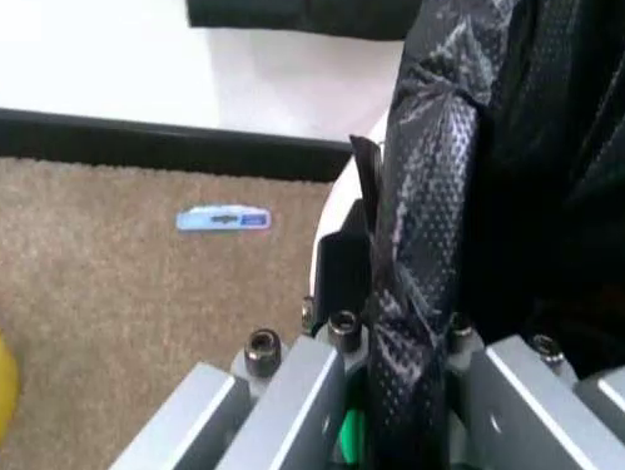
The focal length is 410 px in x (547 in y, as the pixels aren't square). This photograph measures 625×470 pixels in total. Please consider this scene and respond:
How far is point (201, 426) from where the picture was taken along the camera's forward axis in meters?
0.08

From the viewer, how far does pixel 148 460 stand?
2.74 inches

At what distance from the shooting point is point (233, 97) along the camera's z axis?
17.97 inches

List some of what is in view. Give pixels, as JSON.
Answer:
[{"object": "trash bin", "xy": [360, 178]}]

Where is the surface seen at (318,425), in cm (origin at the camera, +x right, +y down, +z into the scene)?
(0.1, 2.8, 8.0)

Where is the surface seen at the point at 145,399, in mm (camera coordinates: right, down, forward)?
(-153, 114, 386)

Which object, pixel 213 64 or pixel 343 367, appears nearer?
pixel 343 367

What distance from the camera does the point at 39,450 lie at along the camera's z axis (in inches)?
13.82

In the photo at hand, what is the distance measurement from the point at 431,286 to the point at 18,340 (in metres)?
0.42

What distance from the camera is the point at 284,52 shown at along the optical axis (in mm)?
425

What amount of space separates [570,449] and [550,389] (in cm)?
1.1

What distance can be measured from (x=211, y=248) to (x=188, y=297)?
0.05m

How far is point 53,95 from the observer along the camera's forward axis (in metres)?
0.43

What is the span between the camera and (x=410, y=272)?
8.8cm

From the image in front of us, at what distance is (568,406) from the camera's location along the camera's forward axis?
0.07m

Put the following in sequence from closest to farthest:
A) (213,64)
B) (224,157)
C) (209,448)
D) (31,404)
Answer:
(209,448)
(31,404)
(213,64)
(224,157)

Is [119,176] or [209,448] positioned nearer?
[209,448]
